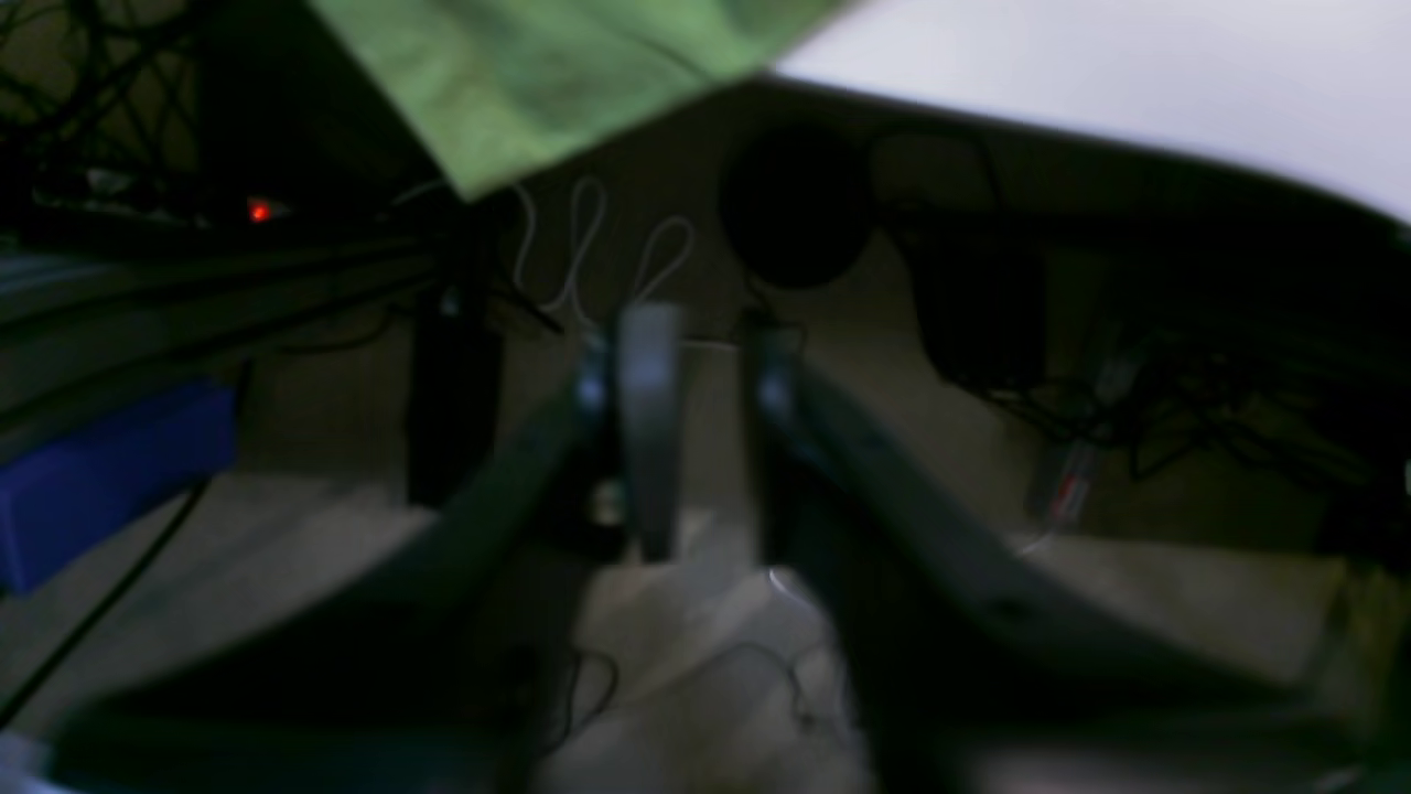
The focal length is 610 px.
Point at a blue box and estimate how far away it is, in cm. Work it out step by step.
Location: (100, 475)
Endpoints: (79, 428), (136, 517)
Apparent size = √((136 − 79)² + (517 − 428)²) = 106 px
Physical size ≈ 4.1 cm
Depth = focal length × physical size / apparent size = 610 × 4.1 / 106 = 23.6 cm
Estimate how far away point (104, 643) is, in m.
0.953
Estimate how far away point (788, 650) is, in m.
1.091
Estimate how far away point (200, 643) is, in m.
0.973
